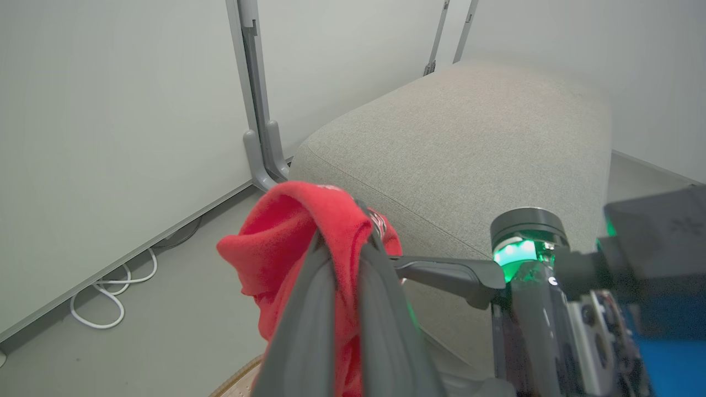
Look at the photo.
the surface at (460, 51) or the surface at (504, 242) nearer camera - The surface at (504, 242)
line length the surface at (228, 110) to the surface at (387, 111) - 390 mm
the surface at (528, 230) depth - 152 mm
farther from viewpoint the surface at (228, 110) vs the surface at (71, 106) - The surface at (228, 110)
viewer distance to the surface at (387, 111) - 610 mm
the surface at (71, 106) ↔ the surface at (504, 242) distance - 639 mm
